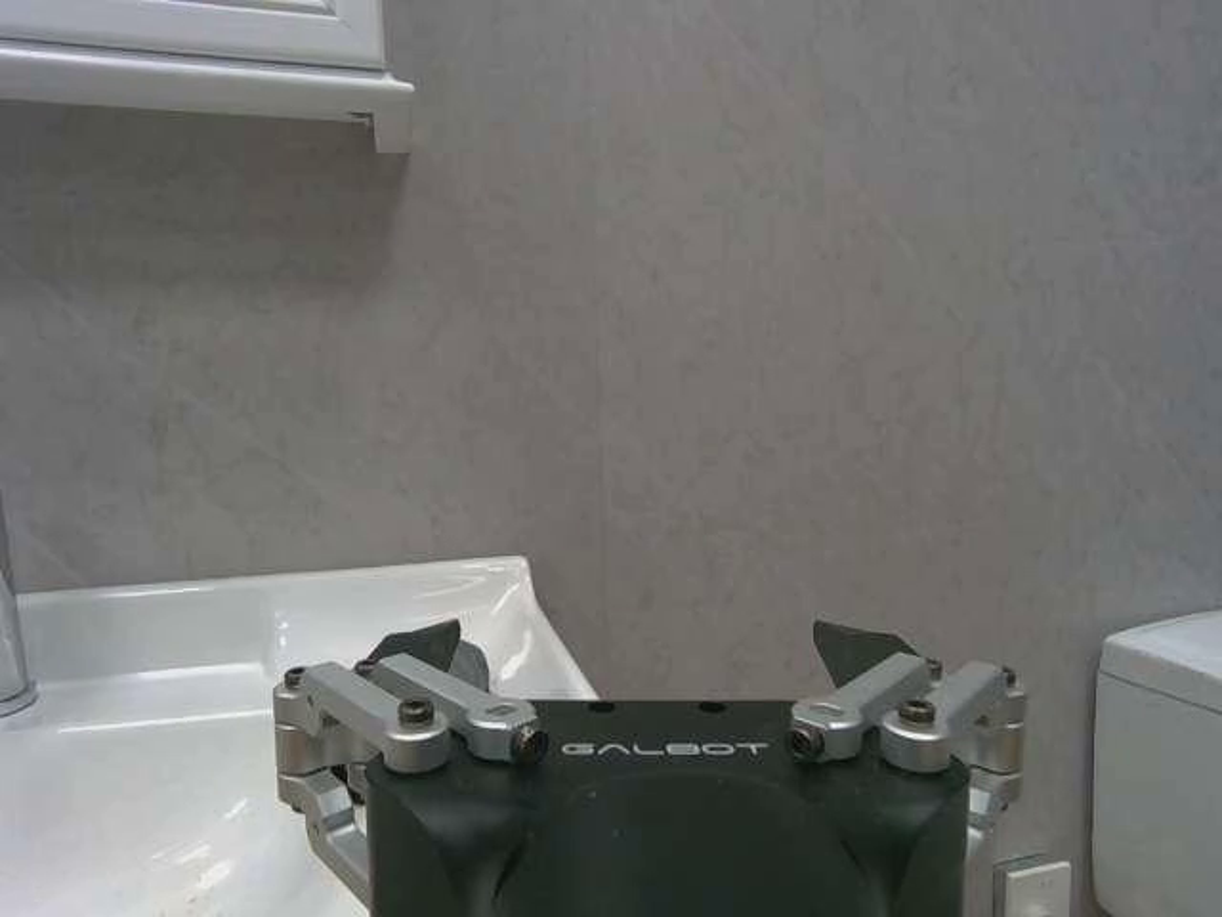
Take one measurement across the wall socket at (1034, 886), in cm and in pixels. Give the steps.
Physical size ≈ 9.0 cm
Opposite edges: (995, 886), (1072, 886)
Size in the image = 1072 − 995 = 77 px
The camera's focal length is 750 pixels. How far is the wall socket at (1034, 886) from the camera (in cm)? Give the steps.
Distance from the camera = focal length × physical size / size in the image = 750 × 9.0 / 77 = 87.7 cm
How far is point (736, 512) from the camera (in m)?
0.761
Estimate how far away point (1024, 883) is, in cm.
84.8
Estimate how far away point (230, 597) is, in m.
0.617
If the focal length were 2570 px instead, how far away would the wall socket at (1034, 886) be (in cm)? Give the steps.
Distance from the camera = focal length × physical size / size in the image = 2570 × 9.0 / 77 = 300.4 cm
